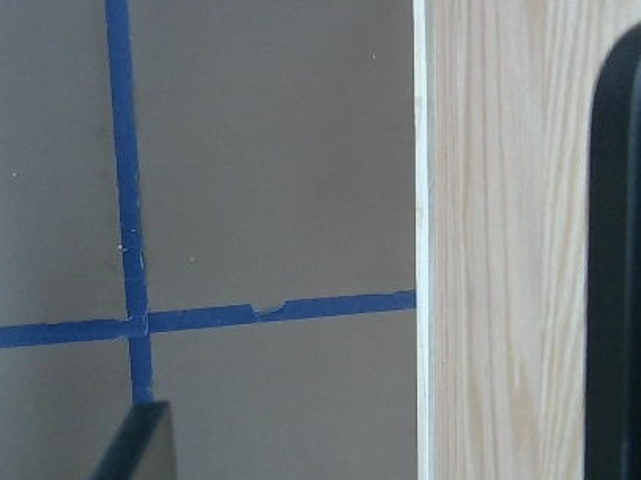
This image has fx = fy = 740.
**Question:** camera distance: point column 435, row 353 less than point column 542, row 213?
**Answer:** no

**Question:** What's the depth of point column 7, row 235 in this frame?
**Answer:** around 12.9 in

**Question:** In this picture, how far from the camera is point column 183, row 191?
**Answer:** around 13.4 in

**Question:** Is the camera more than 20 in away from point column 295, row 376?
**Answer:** no

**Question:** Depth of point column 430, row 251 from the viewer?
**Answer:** around 13.8 in

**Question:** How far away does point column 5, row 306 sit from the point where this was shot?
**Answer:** around 13.0 in

